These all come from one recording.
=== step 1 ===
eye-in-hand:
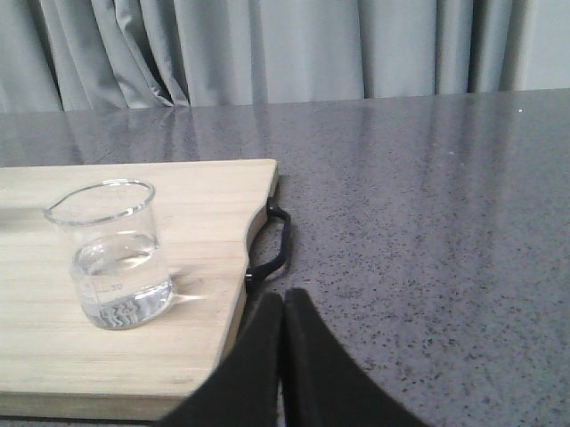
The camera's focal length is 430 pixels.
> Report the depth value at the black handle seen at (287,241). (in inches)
About 11.8 in from the camera.
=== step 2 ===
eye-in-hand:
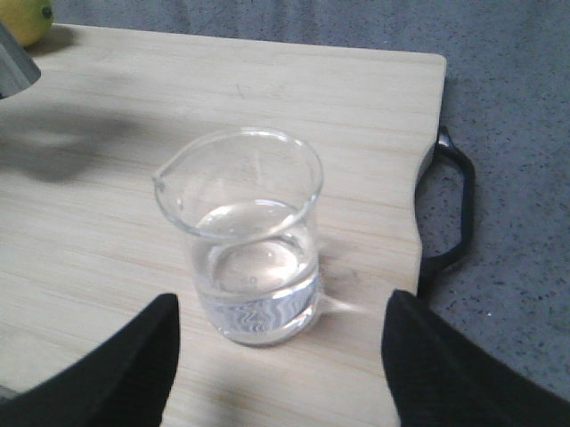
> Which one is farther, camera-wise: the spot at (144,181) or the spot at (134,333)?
The spot at (144,181) is deeper.
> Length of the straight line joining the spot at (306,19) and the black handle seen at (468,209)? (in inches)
11.1 in
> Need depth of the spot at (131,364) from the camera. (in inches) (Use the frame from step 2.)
Roughly 3.2 in from the viewpoint.
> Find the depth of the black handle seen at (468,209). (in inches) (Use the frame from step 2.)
Looks like 8.3 in.
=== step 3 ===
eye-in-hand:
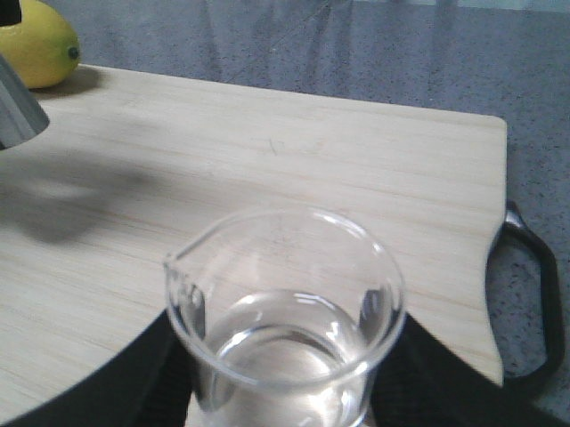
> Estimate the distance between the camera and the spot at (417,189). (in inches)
Close to 8.6 in.
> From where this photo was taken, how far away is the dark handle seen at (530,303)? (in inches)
7.2 in or so.
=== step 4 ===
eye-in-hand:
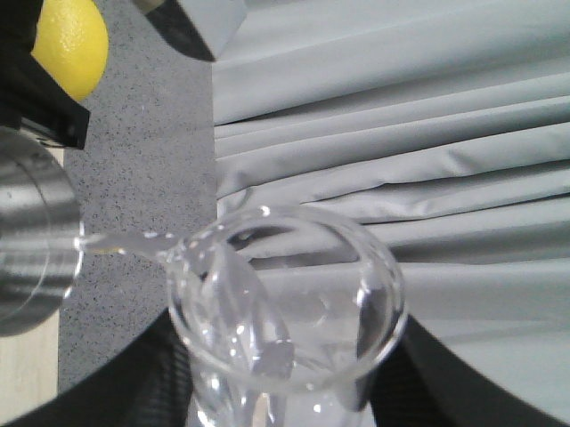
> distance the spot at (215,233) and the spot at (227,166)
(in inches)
Around 22.3 in, point to point.
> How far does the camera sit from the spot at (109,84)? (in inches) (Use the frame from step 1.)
I'd estimate 29.9 in.
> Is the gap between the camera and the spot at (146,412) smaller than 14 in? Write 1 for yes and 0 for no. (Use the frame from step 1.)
1
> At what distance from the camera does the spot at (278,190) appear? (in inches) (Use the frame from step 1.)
The camera is 16.0 in from the spot at (278,190).
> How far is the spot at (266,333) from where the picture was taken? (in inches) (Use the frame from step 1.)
That's 3.6 in.
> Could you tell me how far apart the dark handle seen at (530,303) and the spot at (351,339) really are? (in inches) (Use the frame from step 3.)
About 3.8 in, straight-line.
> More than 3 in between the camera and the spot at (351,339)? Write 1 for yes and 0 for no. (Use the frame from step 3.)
1
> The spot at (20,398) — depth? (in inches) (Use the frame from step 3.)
Roughly 5.5 in.
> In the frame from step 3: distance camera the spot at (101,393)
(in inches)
That's 2.7 in.
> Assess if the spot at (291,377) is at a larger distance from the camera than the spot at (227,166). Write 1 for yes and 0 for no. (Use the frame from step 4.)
0
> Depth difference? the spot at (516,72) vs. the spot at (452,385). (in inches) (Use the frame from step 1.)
That's about 19.4 in.
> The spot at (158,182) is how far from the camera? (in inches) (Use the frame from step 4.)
Close to 20.1 in.
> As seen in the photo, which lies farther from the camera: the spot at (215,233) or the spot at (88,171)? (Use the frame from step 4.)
The spot at (88,171) is deeper.
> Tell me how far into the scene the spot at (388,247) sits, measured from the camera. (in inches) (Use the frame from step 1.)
I'd estimate 12.0 in.
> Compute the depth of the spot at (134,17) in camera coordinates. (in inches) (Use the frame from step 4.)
About 19.8 in from the camera.
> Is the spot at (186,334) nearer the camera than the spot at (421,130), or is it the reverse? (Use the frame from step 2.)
The nearer one is the spot at (186,334).
